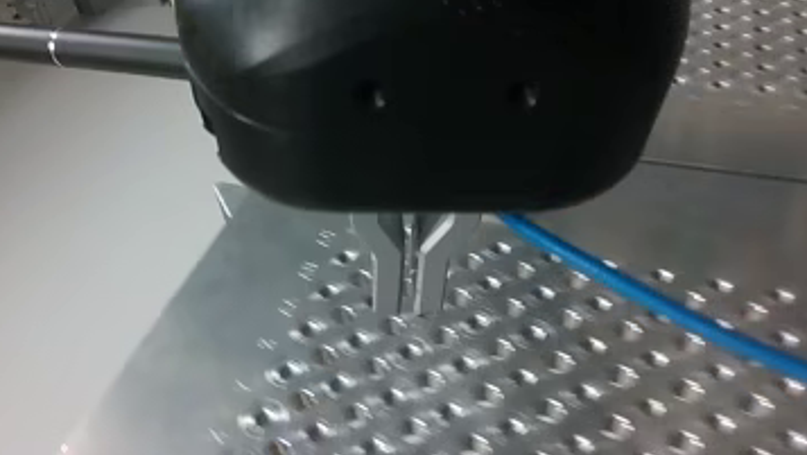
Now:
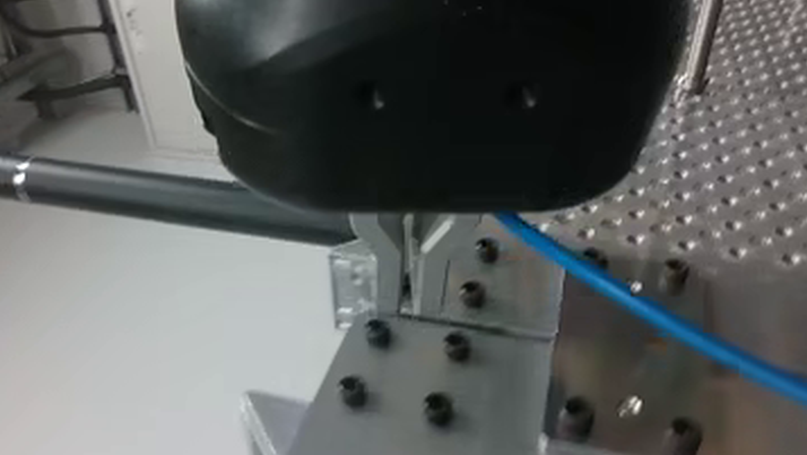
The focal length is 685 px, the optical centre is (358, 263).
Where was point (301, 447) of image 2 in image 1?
[239, 207]
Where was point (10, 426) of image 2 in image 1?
[69, 293]
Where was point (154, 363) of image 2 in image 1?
[192, 239]
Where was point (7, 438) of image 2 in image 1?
[67, 302]
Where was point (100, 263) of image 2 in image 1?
[141, 151]
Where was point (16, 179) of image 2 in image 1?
[50, 46]
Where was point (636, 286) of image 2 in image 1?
hidden
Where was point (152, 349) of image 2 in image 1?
[190, 227]
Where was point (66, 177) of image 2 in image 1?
[86, 43]
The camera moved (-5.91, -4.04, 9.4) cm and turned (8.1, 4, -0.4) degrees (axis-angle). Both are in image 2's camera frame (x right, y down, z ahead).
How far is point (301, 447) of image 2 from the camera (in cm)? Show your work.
In image 1: (239, 207)
Lens distortion: small
With the camera's turn undone = (239, 207) rotated by (-8.1, -4, 0.4) degrees = (189, 303)
Disparity in y = 303 - 447 = -144 px
Pixels from centre = 303 - 263 = 40 px
Depth = (focal length * move down - pixels from centre * move ahead) / disparity = (685 * (-4.04) - 40 * 9.4) / (-144) = (-2767.4 - 376) / (-144) = -3143.4 / (-144) = 21.8 cm
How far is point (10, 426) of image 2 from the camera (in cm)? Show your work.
In image 1: (69, 293)
Lens distortion: small
With the camera's turn undone = (69, 293) rotated by (-8.1, -4, 0.4) degrees = (5, 392)
Disparity in y = 392 - 426 = -34 px
Pixels from centre = 392 - 263 = 129 px
Depth = (focal length * move down - pixels from centre * move ahead) / disparity = (685 * (-4.04) - 129 * 9.4) / (-34) = (-2767.4 - 1212.6) / (-34) = -3980 / (-34) = 117.1 cm
